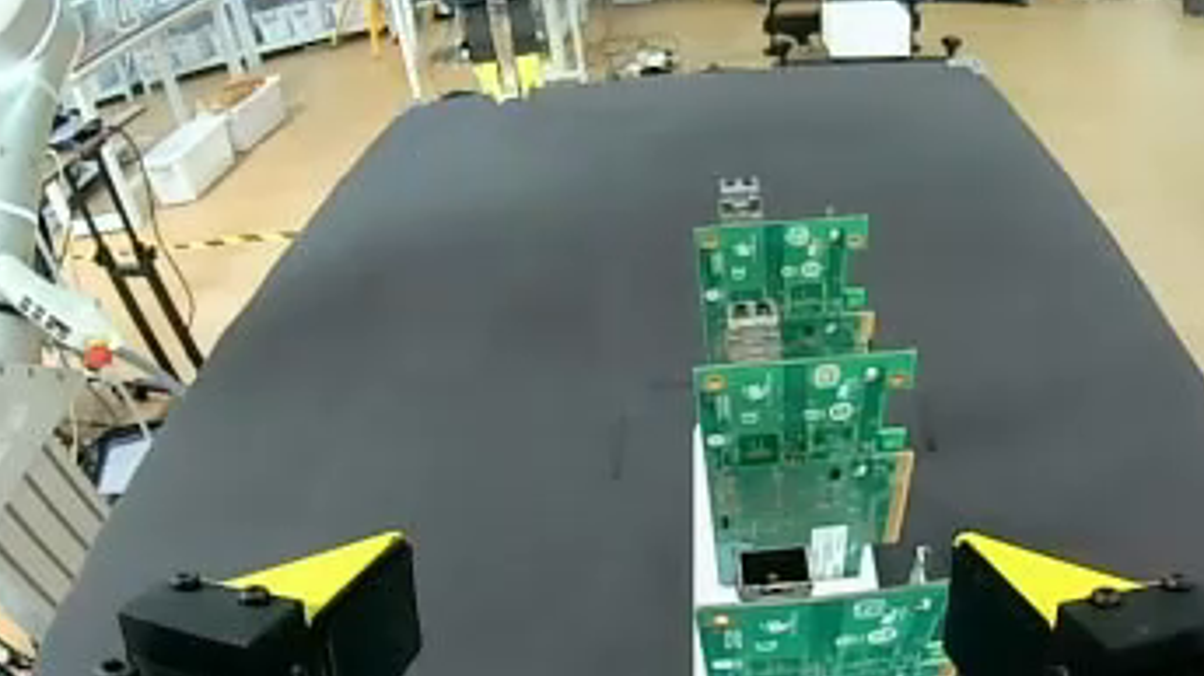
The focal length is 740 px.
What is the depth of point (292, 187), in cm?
256.8
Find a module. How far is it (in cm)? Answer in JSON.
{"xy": [806, 460], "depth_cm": 23.8}
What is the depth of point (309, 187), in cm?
254.7
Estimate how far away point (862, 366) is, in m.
0.212
